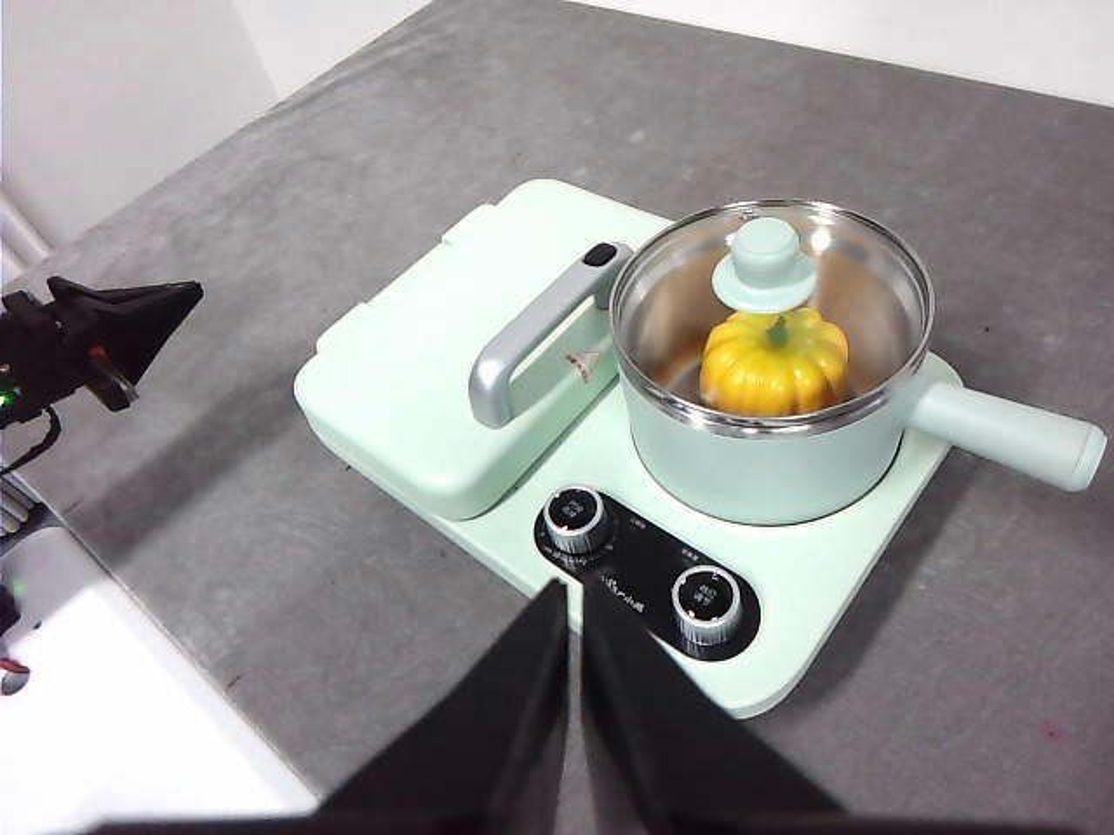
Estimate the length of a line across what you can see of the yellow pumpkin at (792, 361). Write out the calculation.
True span ≈ 7.6 cm
Opposite edges: (702, 361), (846, 361)
Span in the image = 846 - 702 = 144 px
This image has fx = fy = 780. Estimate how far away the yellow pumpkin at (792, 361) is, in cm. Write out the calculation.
Distance = focal length × true span / span in the image = 780 × 7.6 / 144 = 41.2 cm
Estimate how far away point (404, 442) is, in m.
0.454
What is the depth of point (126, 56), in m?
1.343
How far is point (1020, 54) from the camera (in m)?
0.688
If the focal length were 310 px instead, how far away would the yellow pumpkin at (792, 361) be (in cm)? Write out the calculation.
Distance = focal length × true span / span in the image = 310 × 7.6 / 144 = 16.4 cm
